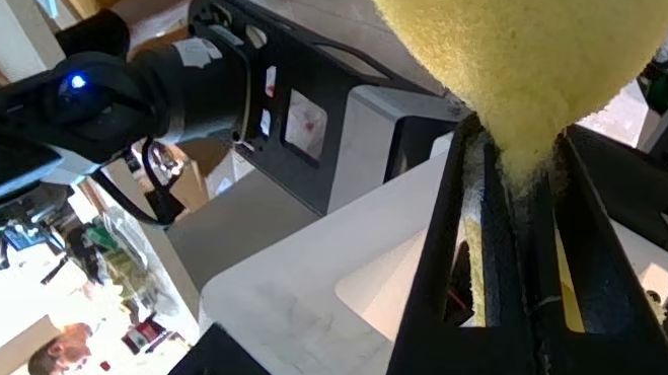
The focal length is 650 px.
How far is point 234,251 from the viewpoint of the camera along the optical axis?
5.925 ft

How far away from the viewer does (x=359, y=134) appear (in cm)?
53.8

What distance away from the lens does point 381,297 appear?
34.6 centimetres

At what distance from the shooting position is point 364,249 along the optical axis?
1.180ft

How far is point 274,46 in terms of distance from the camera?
1.955ft

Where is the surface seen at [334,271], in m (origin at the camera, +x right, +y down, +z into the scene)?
(0.001, 0.043, 0.344)

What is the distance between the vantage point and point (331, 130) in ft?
1.850

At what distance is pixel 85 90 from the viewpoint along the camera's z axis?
0.534 m

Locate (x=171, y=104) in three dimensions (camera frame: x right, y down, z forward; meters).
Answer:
(-0.133, -0.070, 0.578)

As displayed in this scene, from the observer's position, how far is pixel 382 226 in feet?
1.235

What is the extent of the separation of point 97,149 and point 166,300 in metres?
1.272

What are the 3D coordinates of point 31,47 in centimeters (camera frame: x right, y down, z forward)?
(-51.1, -24.4, 121.7)

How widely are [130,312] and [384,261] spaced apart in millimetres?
1568

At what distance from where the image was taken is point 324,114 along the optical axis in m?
0.566

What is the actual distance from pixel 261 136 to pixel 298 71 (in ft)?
0.306

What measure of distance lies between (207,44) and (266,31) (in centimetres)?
5.5
